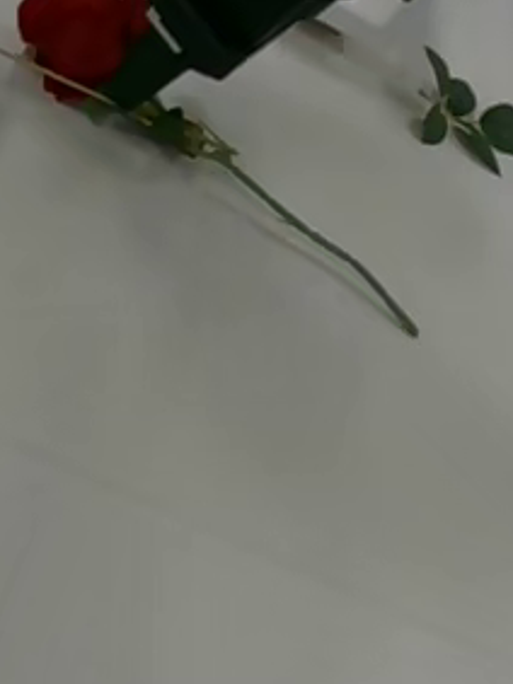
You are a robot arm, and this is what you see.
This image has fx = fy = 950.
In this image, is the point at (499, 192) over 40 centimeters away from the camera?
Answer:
yep
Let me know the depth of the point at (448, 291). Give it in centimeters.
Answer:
66.2 centimeters
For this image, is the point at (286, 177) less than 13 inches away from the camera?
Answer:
nope
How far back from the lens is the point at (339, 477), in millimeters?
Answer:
505 millimeters
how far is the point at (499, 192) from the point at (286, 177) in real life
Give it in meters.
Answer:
0.228 meters
